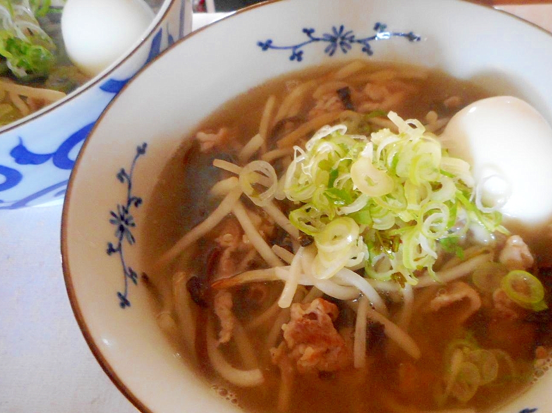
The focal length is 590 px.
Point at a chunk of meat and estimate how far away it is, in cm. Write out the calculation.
Location: (313, 339)
Opposite edges: (300, 304), (324, 371)
Apparent size = √((324 - 300)² + (371 - 304)²) = 71 px
True size ≈ 2.4 cm
Depth = focal length · true size / apparent size = 590 · 2.4 / 71 = 19.9 cm
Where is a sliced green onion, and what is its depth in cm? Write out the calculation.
Location: (524, 290)
Opposite edges: (506, 274), (547, 307)
Apparent size = √((547 - 506)² + (307 - 274)²) = 53 px
True size ≈ 1.8 cm
Depth = focal length · true size / apparent size = 590 · 1.8 / 53 = 20.0 cm
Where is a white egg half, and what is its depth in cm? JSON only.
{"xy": [510, 157], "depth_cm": 21.0}
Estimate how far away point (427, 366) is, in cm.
20.1
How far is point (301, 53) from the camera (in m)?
0.26
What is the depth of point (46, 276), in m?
0.22
